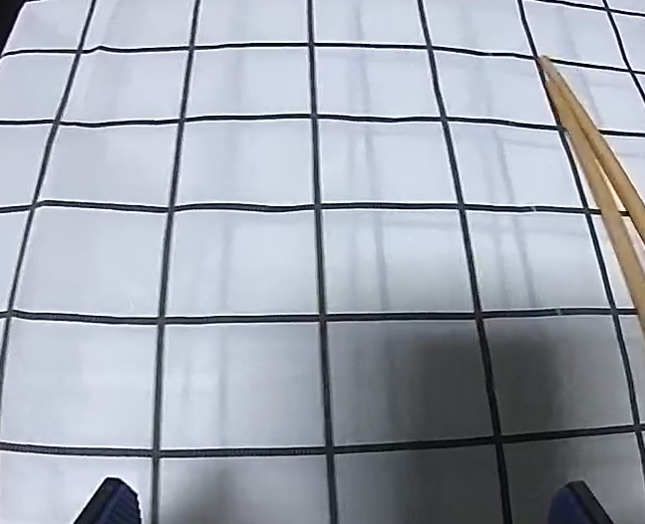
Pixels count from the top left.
[INFO] distance from camera to the chopsticks located at (x=635, y=256): 18.8 centimeters.
[INFO] the spot at (x=248, y=56) depth value: 22.6 centimeters.
[INFO] the spot at (x=458, y=237) distance from viewpoint: 19.1 centimeters.
[INFO] camera-to-spot at (x=287, y=464) distance: 15.4 centimeters.
[INFO] viewer distance to the spot at (x=87, y=215): 18.6 centimeters.
[INFO] the spot at (x=608, y=16) depth value: 25.1 centimeters.
[INFO] point-to-point distance the spot at (x=248, y=56)–the chopsticks located at (x=635, y=256): 15.9 centimeters.
[INFO] distance from camera to the spot at (x=558, y=518): 10.0 centimeters.
